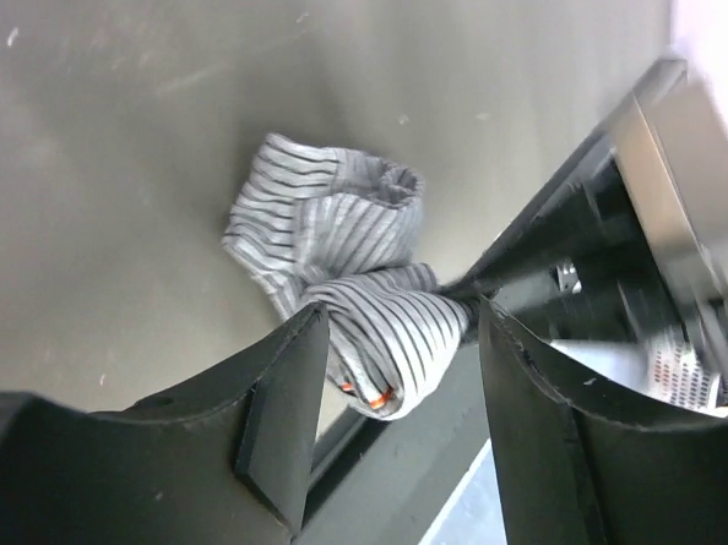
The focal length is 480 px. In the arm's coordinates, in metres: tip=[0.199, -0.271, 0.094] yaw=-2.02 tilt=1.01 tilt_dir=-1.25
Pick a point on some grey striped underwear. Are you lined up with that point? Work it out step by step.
Grey striped underwear: at (325, 219)
Going straight down, the gripper lands at: (266, 270)
Error right in the image ~ 0.025 m
Error up in the image ~ 0.019 m
Image right, in the arm's axes = (cos(yaw), sin(yaw)) = (cos(-2.02), sin(-2.02)) = (-0.434, -0.901)
Image up, in the arm's axes = (-sin(yaw), cos(yaw)) = (0.901, -0.434)
Move = error right * image right + error up * image up = 0.025 * (-0.434, -0.901) + 0.019 * (0.901, -0.434) = (0.006, -0.031) m
Goal = tip + move = (0.199, -0.271) + (0.006, -0.031) = (0.205, -0.302) m
Distance to move = sqrt(0.006**2 + (-0.031)**2) = 0.032 m
Lined up (within 0.02 m)? 0.032 >= 0.02, so no
